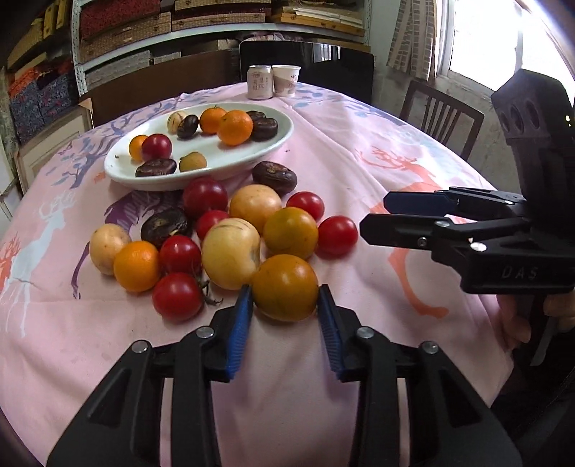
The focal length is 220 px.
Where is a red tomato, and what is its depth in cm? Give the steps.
Position in the image: (308, 201)
Edge pixels: (292, 195), (324, 211)
Span in the image = sqrt((324 - 292)^2 + (211 - 195)^2) = 36 px
Real span ≈ 2.8 cm
Distance from the camera = focal length * real span / span in the image = 220 * 2.8 / 36 = 17.1 cm
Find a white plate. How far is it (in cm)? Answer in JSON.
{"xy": [224, 167], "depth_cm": 18.0}
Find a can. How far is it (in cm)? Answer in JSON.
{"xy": [260, 78], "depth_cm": 42.7}
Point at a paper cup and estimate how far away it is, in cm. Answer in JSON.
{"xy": [286, 75], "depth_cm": 43.7}
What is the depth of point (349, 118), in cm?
35.6
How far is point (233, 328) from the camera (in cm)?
8.1
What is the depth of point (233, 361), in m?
0.069
